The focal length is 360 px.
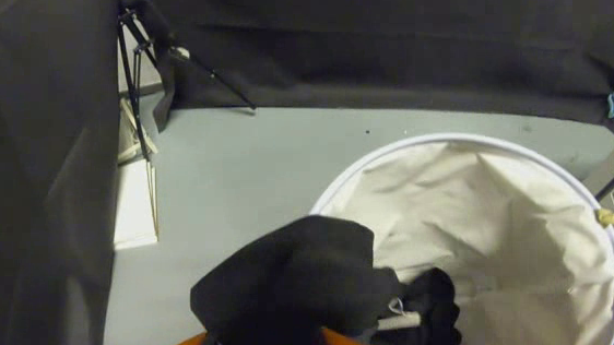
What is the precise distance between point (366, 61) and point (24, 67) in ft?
2.795

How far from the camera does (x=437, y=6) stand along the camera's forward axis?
2.458ft

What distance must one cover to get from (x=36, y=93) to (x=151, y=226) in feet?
1.637

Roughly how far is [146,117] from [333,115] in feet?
1.965

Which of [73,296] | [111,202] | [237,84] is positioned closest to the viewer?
[73,296]

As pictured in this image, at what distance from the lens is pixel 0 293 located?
447 mm

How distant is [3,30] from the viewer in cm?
42.8

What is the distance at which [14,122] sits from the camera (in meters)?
0.530

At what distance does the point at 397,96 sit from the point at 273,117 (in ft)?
1.267

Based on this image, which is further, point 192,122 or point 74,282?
point 192,122

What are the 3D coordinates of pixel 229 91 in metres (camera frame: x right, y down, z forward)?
(-0.227, -0.281, 1.009)

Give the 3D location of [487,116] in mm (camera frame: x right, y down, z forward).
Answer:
(611, -214, 1050)

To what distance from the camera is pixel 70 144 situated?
69.1cm

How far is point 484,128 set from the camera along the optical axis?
1.023 meters

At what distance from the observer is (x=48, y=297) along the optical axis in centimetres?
58.0

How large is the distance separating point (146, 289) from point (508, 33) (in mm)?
1245

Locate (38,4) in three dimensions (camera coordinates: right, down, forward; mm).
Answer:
(-524, -404, 475)

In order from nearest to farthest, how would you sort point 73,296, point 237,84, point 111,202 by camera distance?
1. point 73,296
2. point 111,202
3. point 237,84

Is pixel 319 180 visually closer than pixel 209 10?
No

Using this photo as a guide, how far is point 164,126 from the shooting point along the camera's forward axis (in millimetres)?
1045

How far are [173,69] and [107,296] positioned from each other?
744 mm

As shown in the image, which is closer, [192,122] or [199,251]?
[199,251]

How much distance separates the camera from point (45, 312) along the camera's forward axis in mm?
551
